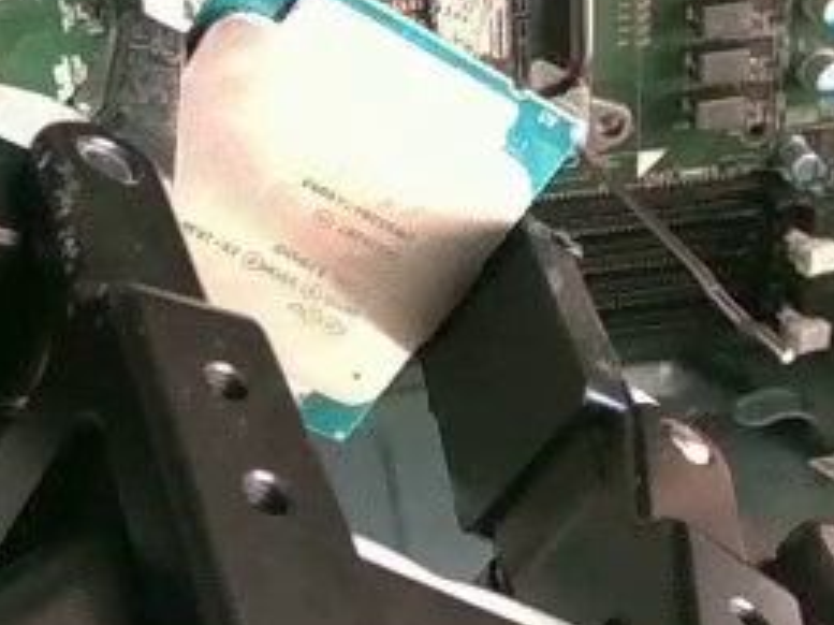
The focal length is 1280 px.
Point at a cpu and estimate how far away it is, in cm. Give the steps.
Pixel: (365, 178)
Edge pixels: (184, 56), (464, 288)
Size in the image = sqrt((464 - 184)^2 + (288 - 56)^2) = 364 px
Physical size: about 4.3 cm
Distance from the camera = focal length * physical size / size in the image = 1280 * 4.3 / 364 = 15.1 cm
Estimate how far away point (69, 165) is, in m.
0.110
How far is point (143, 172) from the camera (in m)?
0.116
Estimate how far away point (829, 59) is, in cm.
26.4
